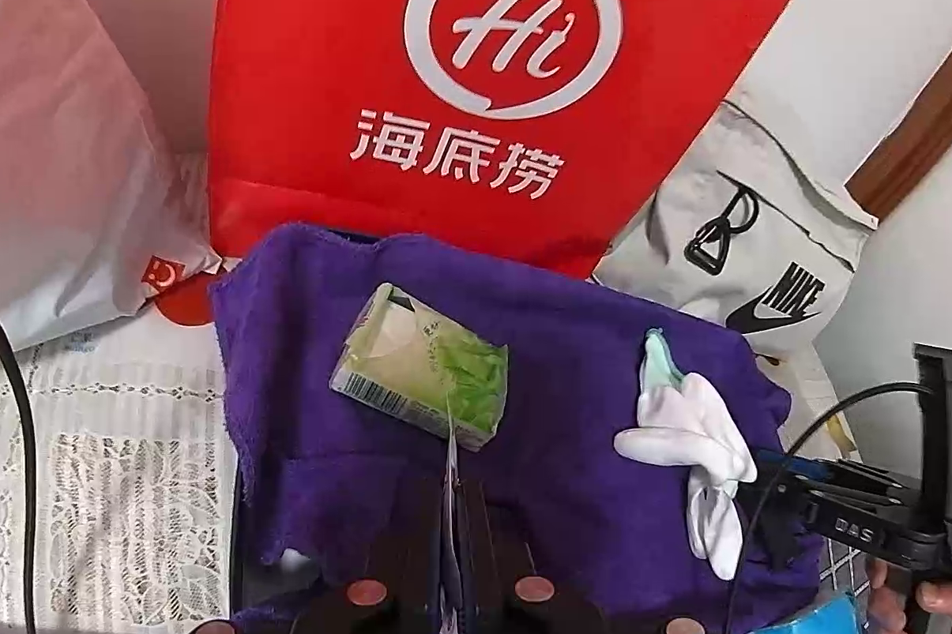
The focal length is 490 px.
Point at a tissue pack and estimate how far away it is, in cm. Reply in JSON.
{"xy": [425, 373], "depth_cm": 20.7}
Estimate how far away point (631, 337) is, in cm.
30.2
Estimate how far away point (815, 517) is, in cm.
18.3
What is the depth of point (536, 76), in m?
0.168
